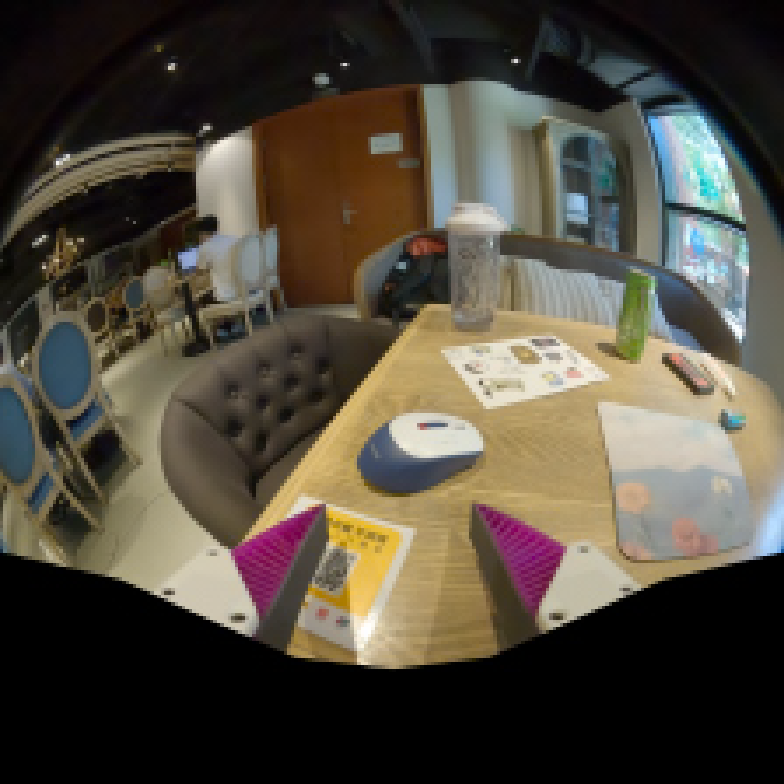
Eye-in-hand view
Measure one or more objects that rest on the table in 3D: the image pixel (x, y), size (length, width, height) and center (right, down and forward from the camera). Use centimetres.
1. blue and white computer mouse: [414, 453]; [10.3, 5.4, 3.6]; [2.6, 5.2, 25.5] cm

